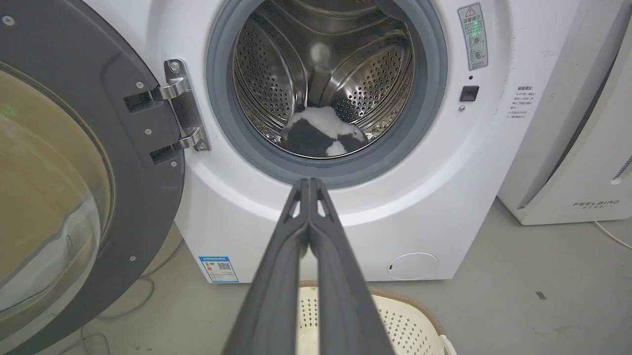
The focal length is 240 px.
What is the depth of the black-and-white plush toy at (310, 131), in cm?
62.1
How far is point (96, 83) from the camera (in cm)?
25.4
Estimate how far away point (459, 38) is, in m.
0.303
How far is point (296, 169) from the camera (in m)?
0.454
